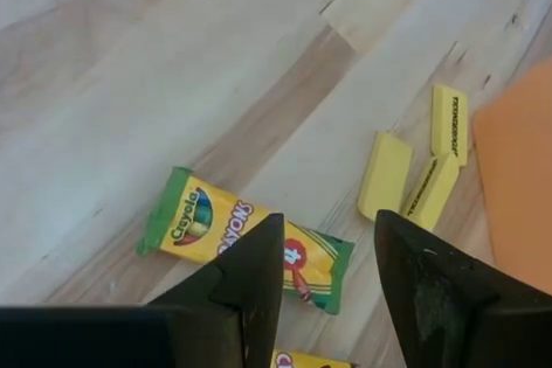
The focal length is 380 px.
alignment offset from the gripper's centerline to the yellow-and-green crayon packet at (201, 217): left by 5.3 centimeters, down by 2.5 centimeters
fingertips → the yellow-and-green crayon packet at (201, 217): 7.8 centimeters
